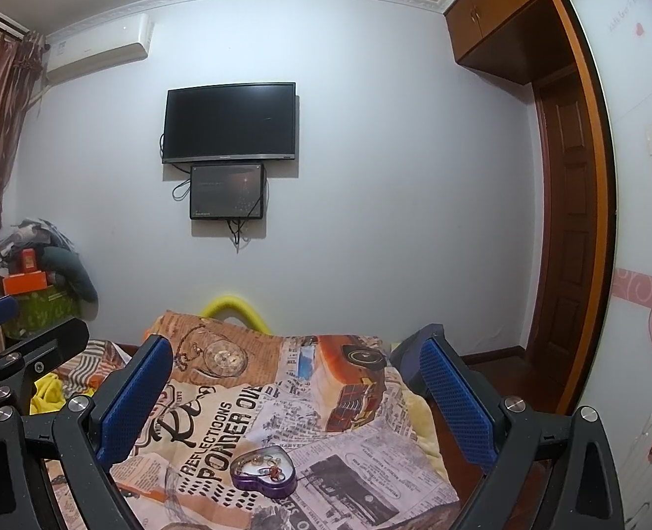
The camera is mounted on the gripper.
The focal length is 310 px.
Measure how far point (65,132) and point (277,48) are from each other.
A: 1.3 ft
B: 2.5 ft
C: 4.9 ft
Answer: C
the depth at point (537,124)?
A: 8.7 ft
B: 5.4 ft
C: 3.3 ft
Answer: B
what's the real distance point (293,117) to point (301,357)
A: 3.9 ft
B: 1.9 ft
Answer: A
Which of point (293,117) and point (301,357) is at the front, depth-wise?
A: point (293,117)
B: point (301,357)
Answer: B
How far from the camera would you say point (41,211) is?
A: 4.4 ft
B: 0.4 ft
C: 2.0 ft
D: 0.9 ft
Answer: A
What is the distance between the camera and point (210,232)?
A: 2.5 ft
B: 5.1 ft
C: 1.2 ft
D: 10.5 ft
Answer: B
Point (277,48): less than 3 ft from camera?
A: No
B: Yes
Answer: A
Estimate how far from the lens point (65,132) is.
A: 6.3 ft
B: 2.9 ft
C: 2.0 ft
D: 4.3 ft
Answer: D
